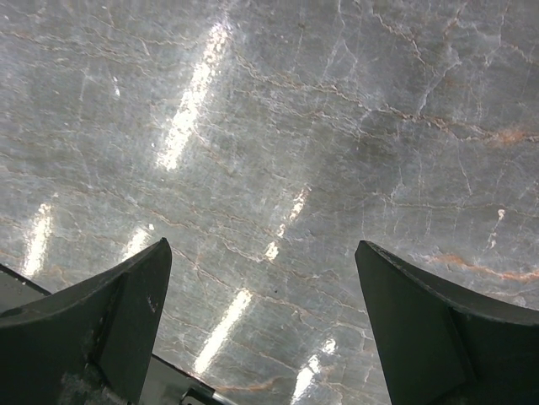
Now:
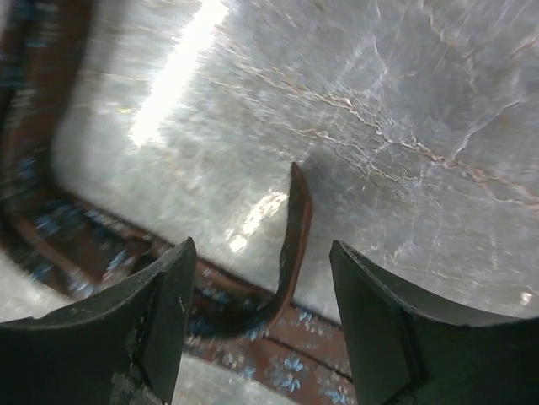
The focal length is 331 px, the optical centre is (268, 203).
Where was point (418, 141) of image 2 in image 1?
[390, 106]
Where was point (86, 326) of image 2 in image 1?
on the gripper
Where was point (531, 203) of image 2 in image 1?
[485, 137]
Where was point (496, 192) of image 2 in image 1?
[457, 134]
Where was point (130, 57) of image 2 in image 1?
[177, 85]
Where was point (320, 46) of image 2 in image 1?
[307, 52]
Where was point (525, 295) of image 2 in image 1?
[499, 211]
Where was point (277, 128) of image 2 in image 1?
[286, 116]
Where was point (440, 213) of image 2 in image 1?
[419, 157]
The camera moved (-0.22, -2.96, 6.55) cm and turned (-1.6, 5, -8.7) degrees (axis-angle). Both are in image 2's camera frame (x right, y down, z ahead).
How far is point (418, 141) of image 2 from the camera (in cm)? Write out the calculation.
Same point in image 1: (390, 106)
Lens distortion: small
With the camera's turn undone = (390, 106) rotated by (1.6, -5, 8.7) degrees = (373, 116)
Parallax in x = 373 - 418 = -45 px
Pixels from centre = 373 - 268 = 105 px
Depth = (focal length * move right - pixels from centre * move ahead) / parallax = (331 * (-0.22) - 105 * 6.55) / (-45) = (-72.82 - 687.75) / (-45) = -760.57 / (-45) = 16.9 cm
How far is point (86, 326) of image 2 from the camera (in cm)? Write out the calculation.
Same point in image 1: it moves with the camera, so can't triangulate
Depth ≈ 6.2 cm
